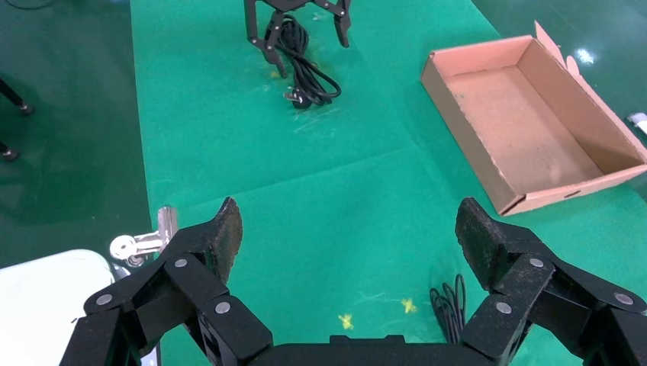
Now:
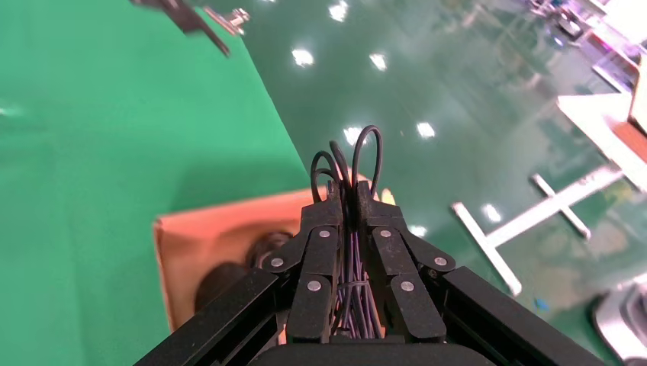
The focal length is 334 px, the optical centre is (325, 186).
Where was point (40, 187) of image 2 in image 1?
[351, 52]
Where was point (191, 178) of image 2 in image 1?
[426, 44]
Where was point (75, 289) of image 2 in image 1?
[387, 97]
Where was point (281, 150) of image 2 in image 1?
[481, 25]
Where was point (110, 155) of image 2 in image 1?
[377, 34]
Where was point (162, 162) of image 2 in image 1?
[406, 37]
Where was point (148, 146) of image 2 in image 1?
[395, 28]
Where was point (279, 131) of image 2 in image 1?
[475, 13]
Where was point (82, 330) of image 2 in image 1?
[398, 114]
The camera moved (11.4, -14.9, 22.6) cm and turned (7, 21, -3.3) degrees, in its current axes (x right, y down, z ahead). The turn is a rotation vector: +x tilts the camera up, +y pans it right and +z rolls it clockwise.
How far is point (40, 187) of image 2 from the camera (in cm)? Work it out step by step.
In image 1: (351, 52)
Lens distortion: small
With the camera's turn undone = (351, 52) rotated by (-7, -21, 3.3) degrees = (234, 92)
Disparity in x = 234 − 40 = 194 px
Pixels from centre = 234 − 325 = -91 px
Depth = (focal length × move right − pixels from centre × move ahead) / disparity = (334 × 11.4 − (-91) × 22.6) / 194 = (3807.6 − (-2056.6)) / 194 = 5864.2 / 194 = 30.2 cm
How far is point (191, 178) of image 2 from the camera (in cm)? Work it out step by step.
In image 1: (426, 44)
Lens distortion: small
With the camera's turn undone = (426, 44) rotated by (-7, -21, 3.3) degrees = (305, 97)
Disparity in x = 305 − 191 = 114 px
Pixels from centre = 305 − 325 = -20 px
Depth = (focal length × move right − pixels from centre × move ahead) / disparity = (334 × 11.4 − (-20) × 22.6) / 114 = (3807.6 − (-452)) / 114 = 4259.6 / 114 = 37.4 cm
